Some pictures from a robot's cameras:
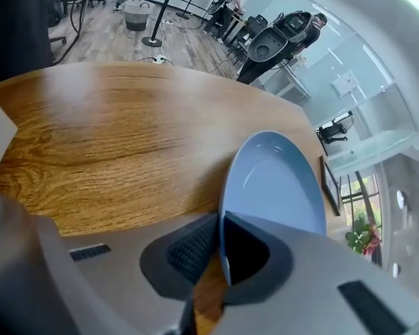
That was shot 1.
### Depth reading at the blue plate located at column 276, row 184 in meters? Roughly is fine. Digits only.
0.17

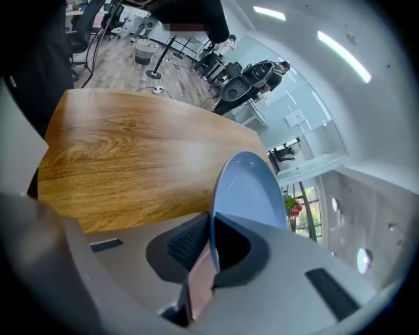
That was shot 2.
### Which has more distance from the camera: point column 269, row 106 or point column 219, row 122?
point column 269, row 106

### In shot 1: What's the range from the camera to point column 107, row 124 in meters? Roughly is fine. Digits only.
0.09

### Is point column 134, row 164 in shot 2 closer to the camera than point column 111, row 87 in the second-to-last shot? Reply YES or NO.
NO

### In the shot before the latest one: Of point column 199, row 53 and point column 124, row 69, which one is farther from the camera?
point column 199, row 53

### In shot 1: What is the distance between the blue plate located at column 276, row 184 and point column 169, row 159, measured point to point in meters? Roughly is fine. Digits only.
0.15

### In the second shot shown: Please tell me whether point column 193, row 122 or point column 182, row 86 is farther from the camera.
point column 182, row 86

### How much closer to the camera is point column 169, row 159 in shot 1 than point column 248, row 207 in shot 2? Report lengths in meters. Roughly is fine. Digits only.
0.05

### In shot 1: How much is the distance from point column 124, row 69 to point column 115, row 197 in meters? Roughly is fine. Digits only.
0.15

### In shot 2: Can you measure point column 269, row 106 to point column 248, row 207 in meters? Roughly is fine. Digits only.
2.99

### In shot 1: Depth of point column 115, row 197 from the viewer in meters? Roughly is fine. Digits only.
0.08

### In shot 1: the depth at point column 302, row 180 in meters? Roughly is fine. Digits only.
0.20

